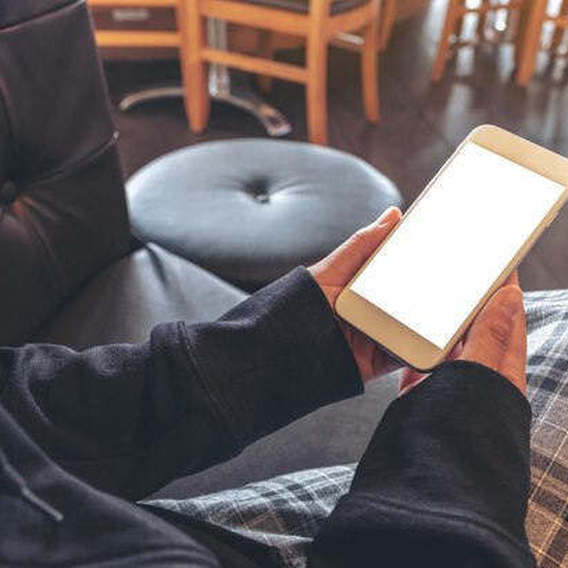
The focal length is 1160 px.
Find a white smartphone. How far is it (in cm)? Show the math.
Location: (456, 245)
Edges: (375, 339), (542, 147)
Span in the image = √((542 - 375)² + (339 - 147)²) = 254 px
True span ≈ 14.0 cm
Distance = focal length × true span / span in the image = 1160 × 14.0 / 254 = 63.9 cm
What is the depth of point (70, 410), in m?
0.57
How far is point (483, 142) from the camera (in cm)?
66.1
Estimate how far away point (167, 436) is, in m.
0.58
